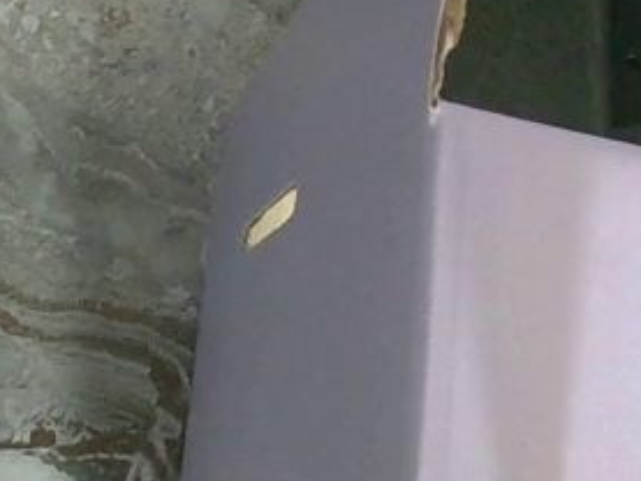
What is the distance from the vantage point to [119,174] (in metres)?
0.219

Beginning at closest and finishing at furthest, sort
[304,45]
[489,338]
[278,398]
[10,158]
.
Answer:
[489,338] → [278,398] → [304,45] → [10,158]

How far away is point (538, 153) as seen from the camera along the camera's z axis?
0.325 feet

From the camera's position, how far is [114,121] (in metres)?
0.220

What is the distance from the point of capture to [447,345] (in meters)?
0.092

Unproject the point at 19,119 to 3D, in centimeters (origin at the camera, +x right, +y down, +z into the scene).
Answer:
(-6.5, -2.6, 20.6)

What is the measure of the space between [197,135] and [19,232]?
51 mm

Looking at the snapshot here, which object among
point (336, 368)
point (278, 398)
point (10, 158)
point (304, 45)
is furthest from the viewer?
point (10, 158)

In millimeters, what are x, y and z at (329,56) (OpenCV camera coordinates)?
(2, -28, 144)

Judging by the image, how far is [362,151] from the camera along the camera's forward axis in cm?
12.1

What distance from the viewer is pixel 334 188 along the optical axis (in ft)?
0.425

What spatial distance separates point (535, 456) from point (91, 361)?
0.451 ft

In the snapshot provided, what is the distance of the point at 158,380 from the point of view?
0.715 ft

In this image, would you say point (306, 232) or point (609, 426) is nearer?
point (609, 426)

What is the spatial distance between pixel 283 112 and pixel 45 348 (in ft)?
0.257

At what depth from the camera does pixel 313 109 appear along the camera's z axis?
149 millimetres

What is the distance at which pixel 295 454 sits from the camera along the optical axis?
0.414ft

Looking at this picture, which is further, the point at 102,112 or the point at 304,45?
the point at 102,112

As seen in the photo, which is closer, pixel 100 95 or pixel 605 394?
pixel 605 394

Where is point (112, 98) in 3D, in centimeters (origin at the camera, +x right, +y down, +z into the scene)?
(-4.8, -3.3, 22.0)

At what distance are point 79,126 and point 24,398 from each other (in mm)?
62

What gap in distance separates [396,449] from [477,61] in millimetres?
105

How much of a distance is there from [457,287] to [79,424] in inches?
5.34
